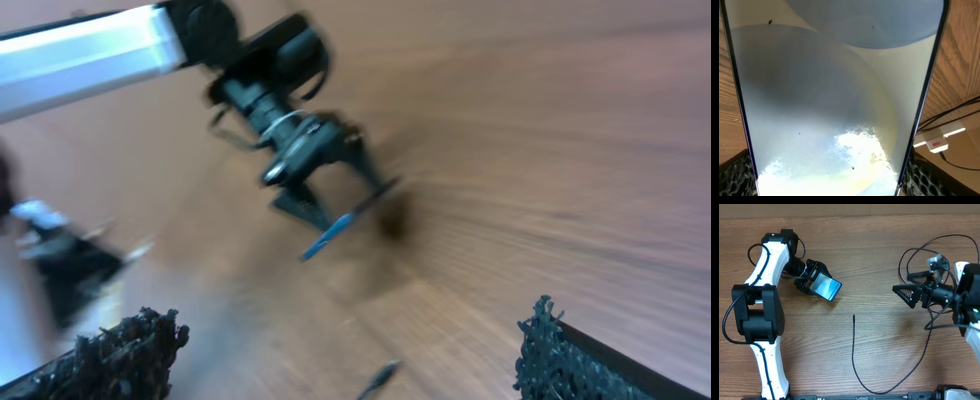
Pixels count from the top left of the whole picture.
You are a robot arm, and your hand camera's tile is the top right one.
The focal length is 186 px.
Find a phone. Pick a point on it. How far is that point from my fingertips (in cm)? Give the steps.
Where the fingertips would meet: pixel (831, 159), depth ≈ 9.5 cm
Phone: pixel (832, 93), depth ≈ 7.3 cm
Ahead = object depth − fingertip depth = 7.3 − 9.5 = -2.2 cm
Right of the fingertips ≈ 0.1 cm
Down from the fingertips ≈ -3.4 cm
Distance = √(ahead² + right² + down²) = √((-2.2)² + 0.1² + (-3.4)²) = 4.1 cm
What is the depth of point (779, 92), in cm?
7.2
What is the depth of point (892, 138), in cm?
8.2
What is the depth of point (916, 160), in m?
0.083
